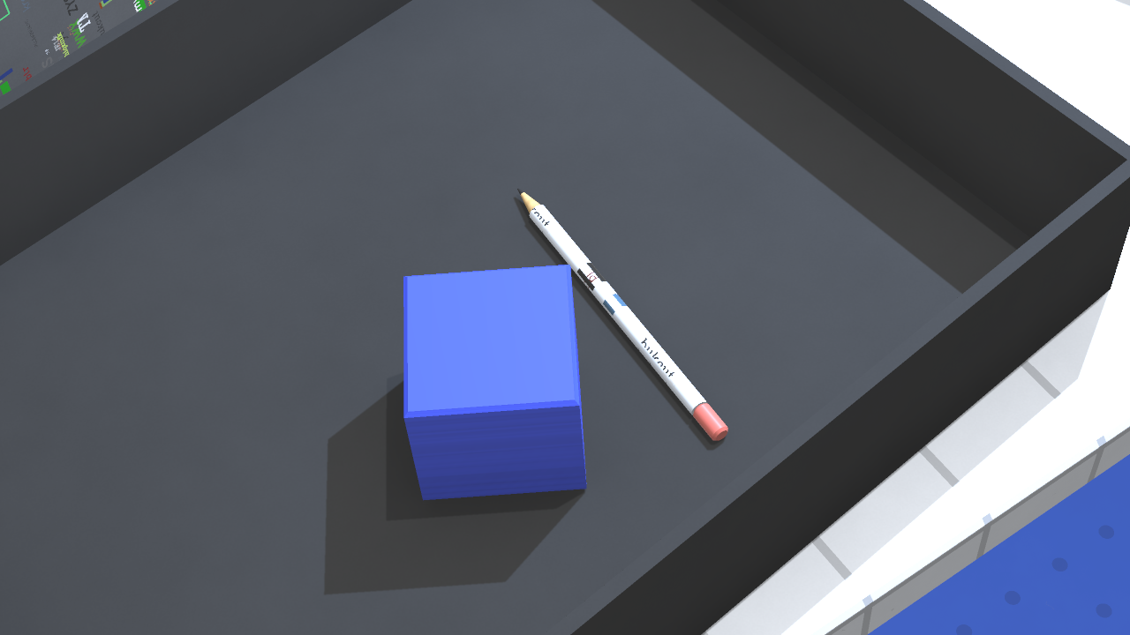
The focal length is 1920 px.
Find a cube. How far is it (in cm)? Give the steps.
Position in the image: (493, 382)
Opposite edges: (483, 271), (498, 494)
Size in the image = sqrt((498 - 483)**2 + (494 - 271)**2) = 224 px
Actual size ~ 7.8 cm
Distance = focal length * actual size / size in the image = 1920 * 7.8 / 224 = 66.9 cm
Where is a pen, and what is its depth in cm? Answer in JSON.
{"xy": [626, 320], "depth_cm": 70.3}
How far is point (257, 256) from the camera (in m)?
0.738
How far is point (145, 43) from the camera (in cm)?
72.0
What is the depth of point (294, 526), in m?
0.669
